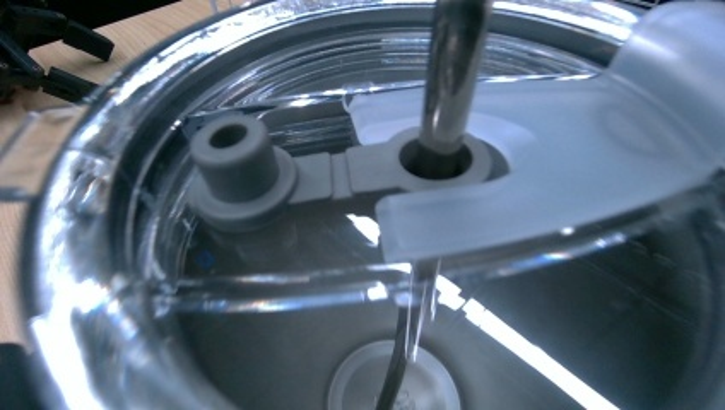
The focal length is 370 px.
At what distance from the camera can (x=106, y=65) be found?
0.403 m

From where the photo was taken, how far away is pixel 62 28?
0.372 meters
